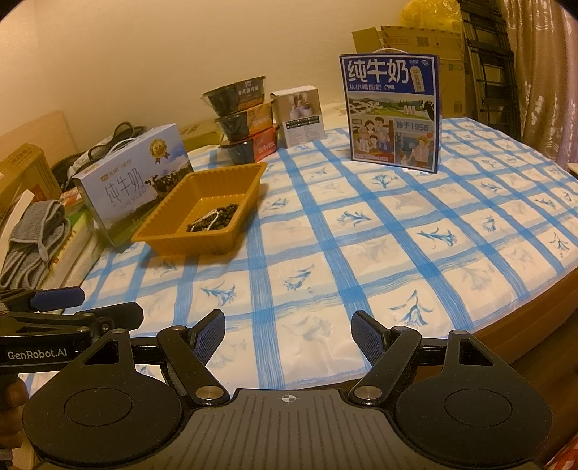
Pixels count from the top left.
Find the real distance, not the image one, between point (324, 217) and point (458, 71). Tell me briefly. About 37.6 in apart.
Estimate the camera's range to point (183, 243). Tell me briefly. Maybe 17.0 in.
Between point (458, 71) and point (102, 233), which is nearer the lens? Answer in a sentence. Point (102, 233) is closer.
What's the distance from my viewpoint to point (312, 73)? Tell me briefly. Approximately 45.9 in.
